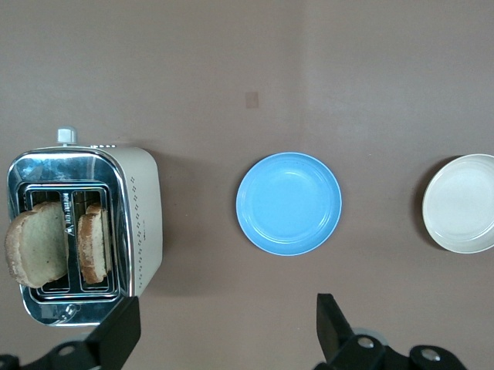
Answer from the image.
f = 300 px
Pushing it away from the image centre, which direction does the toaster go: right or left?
left
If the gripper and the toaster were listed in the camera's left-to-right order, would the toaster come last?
no
